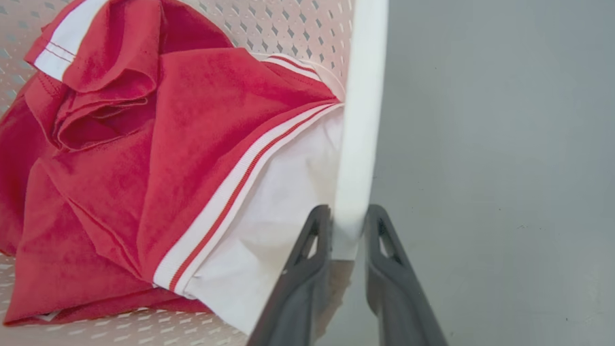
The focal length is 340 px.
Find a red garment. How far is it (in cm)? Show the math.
Position in the image: (144, 126)
Edge pixels: (27, 321), (215, 27)
Size in pixels = √((215 − 27)² + (321 − 27)²) = 349 px
Physical size ≈ 18.7 cm
Depth = focal length × physical size ÷ size in pixels = 340 × 18.7 ÷ 349 = 18.2 cm
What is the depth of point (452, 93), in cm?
24.1
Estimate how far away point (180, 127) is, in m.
0.175
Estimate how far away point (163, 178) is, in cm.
16.8
